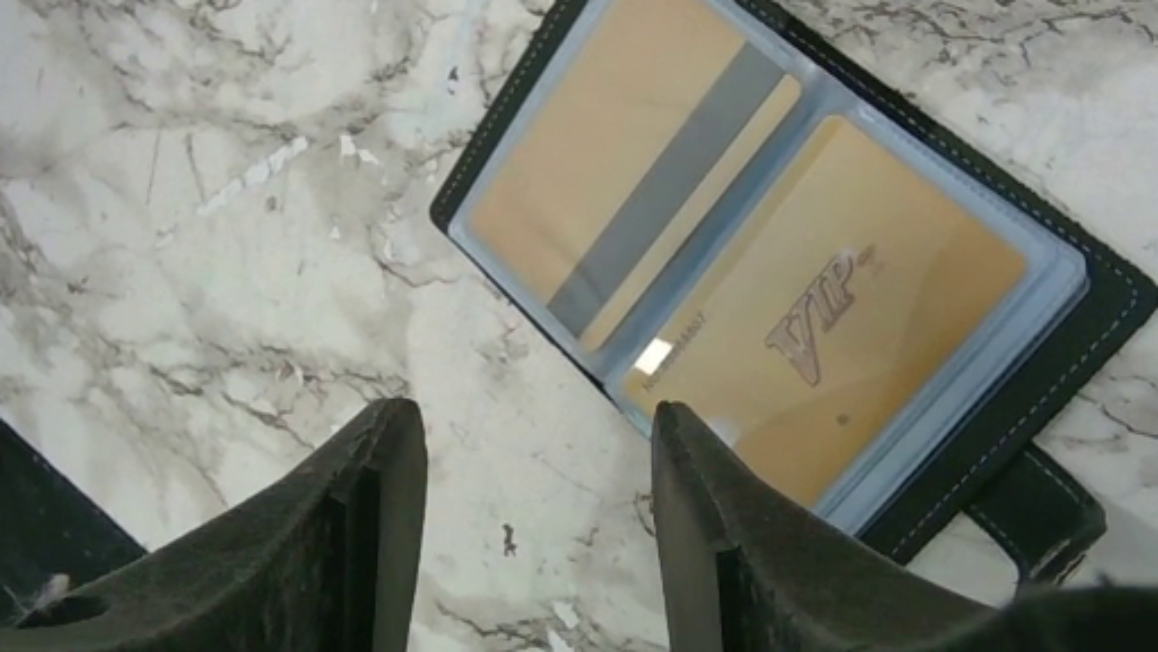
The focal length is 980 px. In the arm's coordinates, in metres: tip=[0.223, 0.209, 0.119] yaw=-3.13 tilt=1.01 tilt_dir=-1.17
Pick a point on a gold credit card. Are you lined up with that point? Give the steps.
Gold credit card: pixel (860, 277)
Spot straight below the gripper: (759, 383)
Gap right in the picture ≈ 0.024 m
Gap up in the picture ≈ 0.024 m
Picture right, in the arm's axes = (cos(yaw), sin(yaw)) = (cos(-3.13), sin(-3.13)) = (-1.000, -0.012)
Picture up, in the arm's axes = (-sin(yaw), cos(yaw)) = (0.012, -1.000)
Move = gap right · picture right + gap up · picture up = 0.024 · (-1.000, -0.012) + 0.024 · (0.012, -1.000) = (-0.024, -0.024) m
New position = tip + move = (0.223, 0.209) + (-0.024, -0.024) = (0.199, 0.185) m
Length of the move = √((-0.024)² + (-0.024)²) = 0.034 m
Lined up (within 0.02 m)? 0.034 ≥ 0.02, so no
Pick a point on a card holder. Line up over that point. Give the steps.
Card holder: pixel (672, 96)
Spot straight below the gripper: (759, 383)
Gap right in the picture ≈ -0.020 m
Gap up in the picture ≈ 0.070 m
Picture right, in the arm's axes = (cos(yaw), sin(yaw)) = (cos(-3.13), sin(-3.13)) = (-1.000, -0.012)
Picture up, in the arm's axes = (-sin(yaw), cos(yaw)) = (0.012, -1.000)
Move = gap right · picture right + gap up · picture up = -0.020 · (-1.000, -0.012) + 0.070 · (0.012, -1.000) = (0.021, -0.070) m
New position = tip + move = (0.223, 0.209) + (0.021, -0.070) = (0.244, 0.139) m
Length of the move = √(0.021² + (-0.070)²) = 0.073 m
Lined up before the move (within 0.02 m)? 0.073 ≥ 0.02, so no
